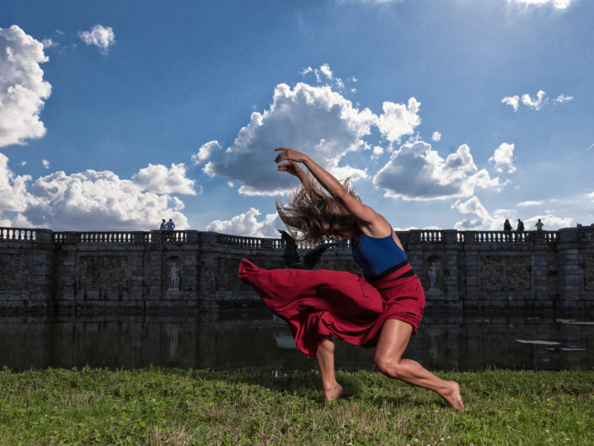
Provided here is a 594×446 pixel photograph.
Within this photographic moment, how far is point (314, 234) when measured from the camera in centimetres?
373

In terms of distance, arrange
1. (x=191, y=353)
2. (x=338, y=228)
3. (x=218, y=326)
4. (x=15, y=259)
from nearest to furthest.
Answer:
(x=338, y=228), (x=191, y=353), (x=218, y=326), (x=15, y=259)

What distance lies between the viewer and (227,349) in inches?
352

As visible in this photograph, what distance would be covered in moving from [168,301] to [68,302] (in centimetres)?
509

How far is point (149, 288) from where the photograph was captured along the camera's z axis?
20641 mm

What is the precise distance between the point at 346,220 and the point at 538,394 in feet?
10.4

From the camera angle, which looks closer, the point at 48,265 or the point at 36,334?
the point at 36,334

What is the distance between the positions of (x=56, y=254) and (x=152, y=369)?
1875cm

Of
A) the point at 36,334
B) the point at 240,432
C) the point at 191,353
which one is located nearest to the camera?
the point at 240,432

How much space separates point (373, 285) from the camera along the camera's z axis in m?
3.63

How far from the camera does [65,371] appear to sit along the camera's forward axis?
18.2 feet

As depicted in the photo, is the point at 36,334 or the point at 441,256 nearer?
the point at 36,334

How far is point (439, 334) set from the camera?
11.7m

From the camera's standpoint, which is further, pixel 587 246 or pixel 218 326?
pixel 587 246

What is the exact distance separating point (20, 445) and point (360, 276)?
2.65 metres

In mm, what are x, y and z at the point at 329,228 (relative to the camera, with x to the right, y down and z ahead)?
(276, 51, 3680)

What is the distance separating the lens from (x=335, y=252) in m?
23.1

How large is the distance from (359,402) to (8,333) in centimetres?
1178

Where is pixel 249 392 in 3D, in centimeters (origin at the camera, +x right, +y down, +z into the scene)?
(-46, 165, 417)

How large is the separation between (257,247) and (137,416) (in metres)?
20.1

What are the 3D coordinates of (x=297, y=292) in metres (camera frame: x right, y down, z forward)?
(0.01, 0.59, 3.66)

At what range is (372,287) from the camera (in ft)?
11.7

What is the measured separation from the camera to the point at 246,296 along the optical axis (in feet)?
74.1
